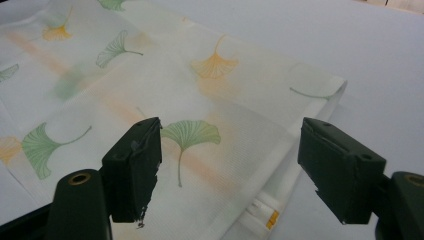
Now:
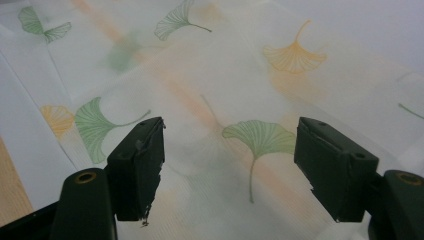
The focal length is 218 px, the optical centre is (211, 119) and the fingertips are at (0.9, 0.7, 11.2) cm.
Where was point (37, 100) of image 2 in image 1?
out of view
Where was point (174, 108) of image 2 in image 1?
[113, 121]
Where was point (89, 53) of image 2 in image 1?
[36, 87]
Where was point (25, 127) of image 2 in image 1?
out of view
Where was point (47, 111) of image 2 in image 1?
out of view
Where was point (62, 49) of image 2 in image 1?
[10, 88]
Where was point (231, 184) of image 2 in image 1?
[164, 174]
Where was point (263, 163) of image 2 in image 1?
[189, 153]
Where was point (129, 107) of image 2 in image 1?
[73, 127]
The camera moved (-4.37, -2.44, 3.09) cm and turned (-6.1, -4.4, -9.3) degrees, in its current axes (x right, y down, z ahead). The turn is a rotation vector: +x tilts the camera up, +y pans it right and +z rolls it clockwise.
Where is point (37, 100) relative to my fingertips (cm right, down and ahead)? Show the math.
Same point in image 1: out of view, so can't triangulate
Depth ≈ 18.7 cm
Right of the camera ≈ -15.1 cm
Down from the camera ≈ -1.7 cm
From the fingertips = (right, down, depth) − fingertips = (-15.1, -1.7, 18.7) − (0.9, 0.7, 11.2) = (-16.0, -2.4, 7.5) cm
Is that point where the fingertips would close? no
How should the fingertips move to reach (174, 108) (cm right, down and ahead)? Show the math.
Same point in image 1: (113, 121)
Lens distortion: small
With the camera's turn undone = (113, 121) rotated by (6.1, 4.4, 9.3) degrees = (135, 84)
Shift in x = 135 − 174 = -39 px
Pixels from centre = 135 − 211 = -76 px
Depth = (focal length × move right − pixels from centre × move ahead) / shift = (218 × (-4.37) − (-76) × 3.09) / (-39) = (-952.66 − (-234.84)) / (-39) = -717.82 / (-39) = 18.4 cm
Right of the camera = (x − centre x) × depth / focal length = (174 − 211) × 18.4 / 218 = -3.1 cm
Down from the camera = (y − centre y) × depth / focal length = (108 − 119) × 18.4 / 218 = -0.9 cm
From the fingertips = (right, down, depth) − fingertips = (-3.1, -0.9, 18.4) − (0.9, 0.7, 11.2) = (-4.0, -1.6, 7.2) cm
Is that point where the fingertips would close? no
